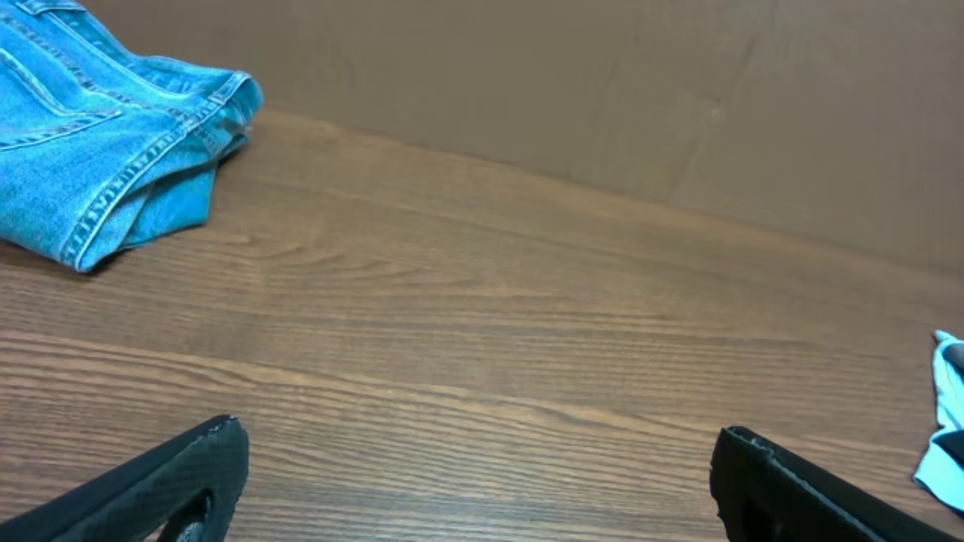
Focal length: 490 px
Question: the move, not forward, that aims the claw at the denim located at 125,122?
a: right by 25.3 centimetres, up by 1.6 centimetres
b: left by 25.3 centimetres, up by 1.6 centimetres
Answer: b

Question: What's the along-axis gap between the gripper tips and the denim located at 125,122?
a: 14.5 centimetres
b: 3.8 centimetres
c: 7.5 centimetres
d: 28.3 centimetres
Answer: d

